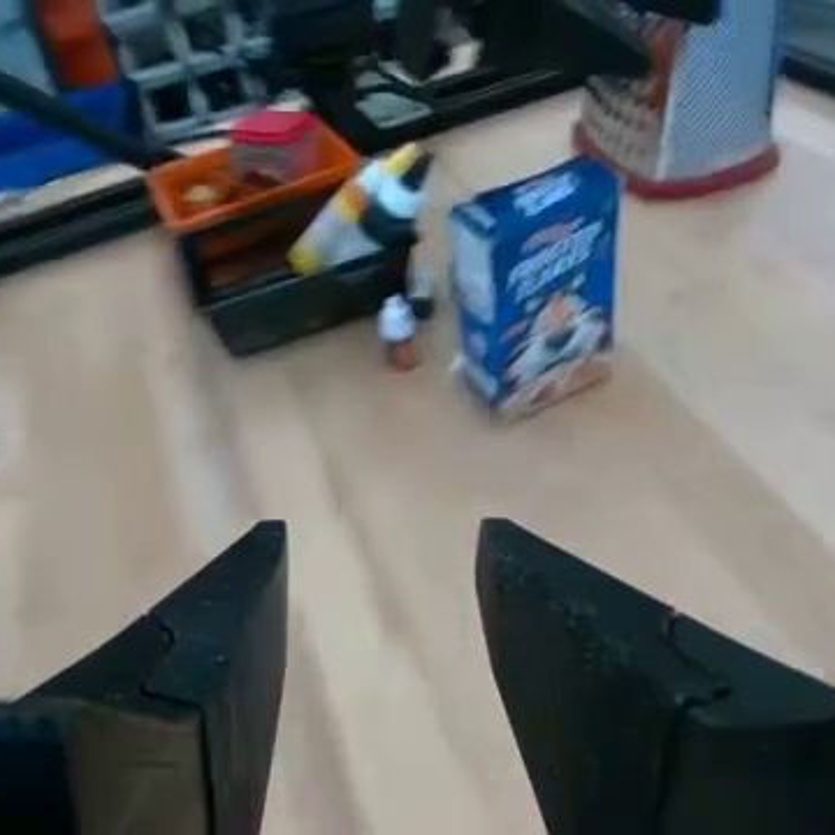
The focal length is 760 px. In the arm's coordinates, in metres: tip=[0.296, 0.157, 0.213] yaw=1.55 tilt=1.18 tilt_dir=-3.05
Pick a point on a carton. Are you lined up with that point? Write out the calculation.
Carton: at (532, 230)
Where the gripper would land, going straight down: below the picture
Offset right in the picture: about 0.068 m
Offset up in the picture: about 0.258 m
Picture right, in the arm's axes = (cos(yaw), sin(yaw)) = (cos(1.55), sin(1.55)) = (0.021, 1.000)
Picture up, in the arm's axes = (-sin(yaw), cos(yaw)) = (-1.000, 0.021)
Move = offset right * picture right + offset up * picture up = 0.068 * (0.021, 1.000) + 0.258 * (-1.000, 0.021) = (-0.257, 0.073) m
New position = tip + move = (0.296, 0.157) + (-0.257, 0.073) = (0.039, 0.230) m
Length of the move = sqrt((-0.257)^2 + 0.073^2) = 0.267 m
Lined up (within 0.02 m)? 0.267 >= 0.02, so no
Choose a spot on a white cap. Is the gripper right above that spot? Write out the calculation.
White cap: at (393, 323)
Where the gripper would land, going straight down: below the picture
Offset right in the picture: about -0.009 m
Offset up in the picture: about 0.307 m
Picture right, in the arm's axes = (cos(yaw), sin(yaw)) = (cos(1.55), sin(1.55)) = (0.021, 1.000)
Picture up, in the arm's axes = (-sin(yaw), cos(yaw)) = (-1.000, 0.021)
Move = offset right * picture right + offset up * picture up = -0.009 * (0.021, 1.000) + 0.307 * (-1.000, 0.021) = (-0.307, -0.003) m
New position = tip + move = (0.296, 0.157) + (-0.307, -0.003) = (-0.011, 0.154) m
Length of the move = sqrt((-0.307)^2 + (-0.003)^2) = 0.307 m
Lined up (within 0.02 m)? 0.307 >= 0.02, so no
